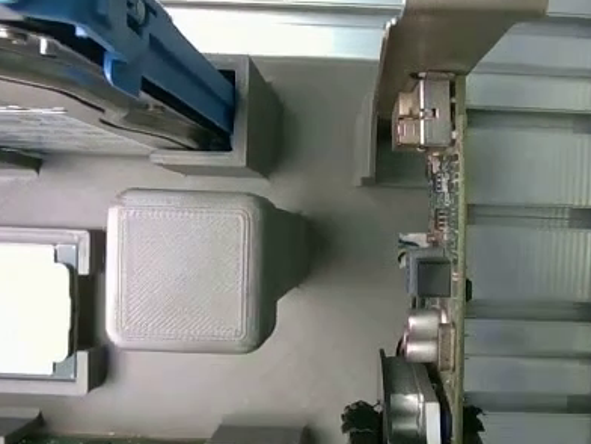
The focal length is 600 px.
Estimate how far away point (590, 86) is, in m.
0.245
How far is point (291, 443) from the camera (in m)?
0.227
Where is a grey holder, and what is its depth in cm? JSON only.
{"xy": [204, 263], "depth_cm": 10.3}
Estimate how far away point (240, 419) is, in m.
0.247
